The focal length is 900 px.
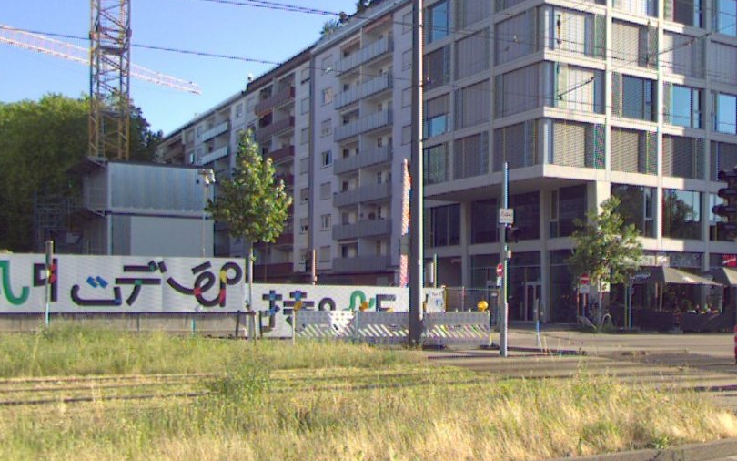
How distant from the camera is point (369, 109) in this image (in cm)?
7711

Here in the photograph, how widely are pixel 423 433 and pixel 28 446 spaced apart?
3.41 meters

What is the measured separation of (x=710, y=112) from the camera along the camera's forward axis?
57.0 meters

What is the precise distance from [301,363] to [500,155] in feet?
123

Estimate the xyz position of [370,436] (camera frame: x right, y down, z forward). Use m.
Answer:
(0.02, 1.68, 7.53)

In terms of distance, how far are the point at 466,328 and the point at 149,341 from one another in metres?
9.60

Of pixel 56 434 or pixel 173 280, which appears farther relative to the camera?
pixel 173 280

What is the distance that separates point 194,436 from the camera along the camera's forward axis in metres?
7.82

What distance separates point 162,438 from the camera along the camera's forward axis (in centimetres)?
738

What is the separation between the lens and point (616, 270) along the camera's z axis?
47.6 meters

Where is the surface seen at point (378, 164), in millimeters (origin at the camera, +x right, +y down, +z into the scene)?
(1040, -5467, 78958)

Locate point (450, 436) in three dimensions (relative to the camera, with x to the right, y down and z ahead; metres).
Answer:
(0.71, 1.70, 7.56)

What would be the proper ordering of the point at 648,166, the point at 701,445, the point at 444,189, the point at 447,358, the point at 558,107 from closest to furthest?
the point at 701,445
the point at 447,358
the point at 558,107
the point at 648,166
the point at 444,189

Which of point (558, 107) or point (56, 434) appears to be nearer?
point (56, 434)

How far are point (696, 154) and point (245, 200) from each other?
39.9m

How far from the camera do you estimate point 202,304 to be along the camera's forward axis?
34727 millimetres

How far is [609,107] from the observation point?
5283cm

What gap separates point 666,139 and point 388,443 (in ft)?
170

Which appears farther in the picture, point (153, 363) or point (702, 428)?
point (153, 363)

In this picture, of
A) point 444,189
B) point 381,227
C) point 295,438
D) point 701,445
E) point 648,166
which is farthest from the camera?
point 381,227

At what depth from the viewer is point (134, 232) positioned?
5205 centimetres

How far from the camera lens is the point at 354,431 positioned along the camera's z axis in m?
7.64

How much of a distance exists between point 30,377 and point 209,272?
1980cm
